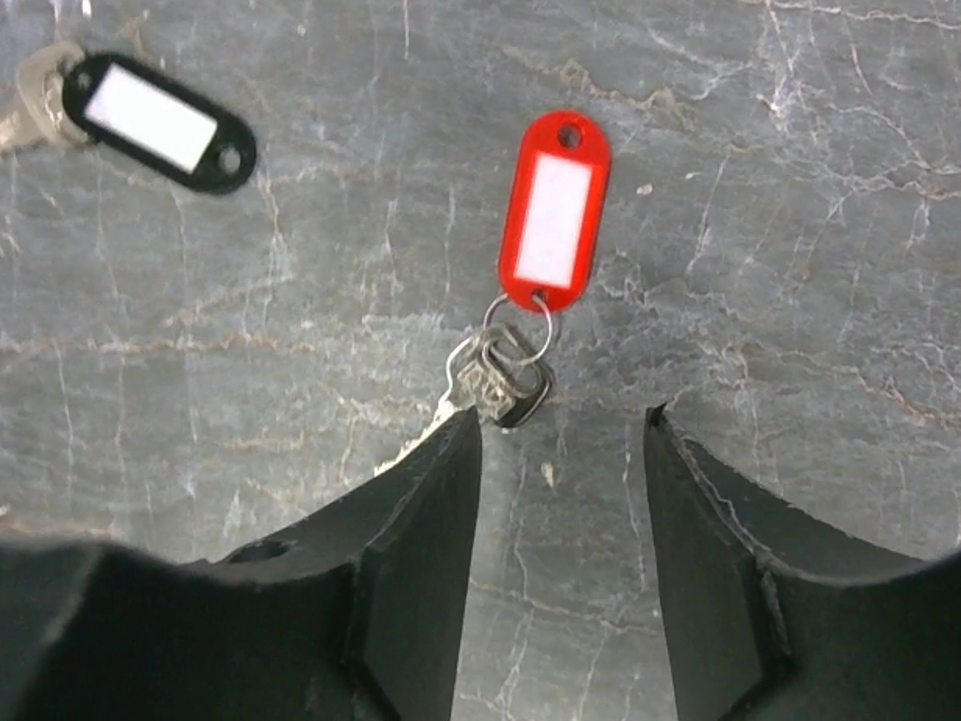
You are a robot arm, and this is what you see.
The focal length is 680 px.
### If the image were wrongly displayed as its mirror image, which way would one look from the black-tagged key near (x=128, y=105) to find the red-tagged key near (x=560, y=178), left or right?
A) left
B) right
A

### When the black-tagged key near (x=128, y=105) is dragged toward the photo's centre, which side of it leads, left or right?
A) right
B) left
A

